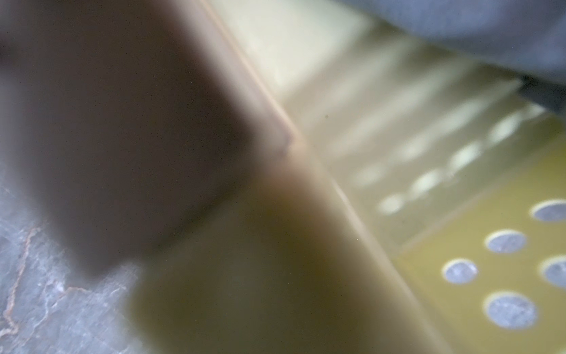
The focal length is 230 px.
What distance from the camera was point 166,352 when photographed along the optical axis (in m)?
0.10

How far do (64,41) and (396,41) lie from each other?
0.444 ft

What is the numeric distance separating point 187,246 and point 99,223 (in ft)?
0.14

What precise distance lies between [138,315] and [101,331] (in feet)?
0.07

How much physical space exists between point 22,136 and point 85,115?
34mm

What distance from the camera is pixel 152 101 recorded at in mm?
95

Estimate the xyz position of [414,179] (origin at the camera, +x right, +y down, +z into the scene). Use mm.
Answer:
(51, 1, 89)

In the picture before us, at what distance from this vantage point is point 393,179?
9.0 cm

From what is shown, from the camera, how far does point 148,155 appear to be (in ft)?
0.32

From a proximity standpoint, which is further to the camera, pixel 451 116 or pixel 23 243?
pixel 23 243

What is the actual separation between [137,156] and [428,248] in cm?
12.4

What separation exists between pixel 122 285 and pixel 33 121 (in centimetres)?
8.0

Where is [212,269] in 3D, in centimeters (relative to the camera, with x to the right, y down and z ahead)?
(-3.1, 3.8, 10.0)

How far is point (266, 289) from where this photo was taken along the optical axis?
98 millimetres

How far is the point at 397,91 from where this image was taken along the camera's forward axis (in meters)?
0.09

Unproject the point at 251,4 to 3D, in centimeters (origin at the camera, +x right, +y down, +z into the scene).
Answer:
(-1.2, -6.1, 8.6)

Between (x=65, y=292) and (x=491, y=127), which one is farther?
(x=65, y=292)

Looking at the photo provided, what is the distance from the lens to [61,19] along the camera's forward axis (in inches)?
3.73

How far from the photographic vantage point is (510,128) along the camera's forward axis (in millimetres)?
84

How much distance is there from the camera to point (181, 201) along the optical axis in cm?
9.8
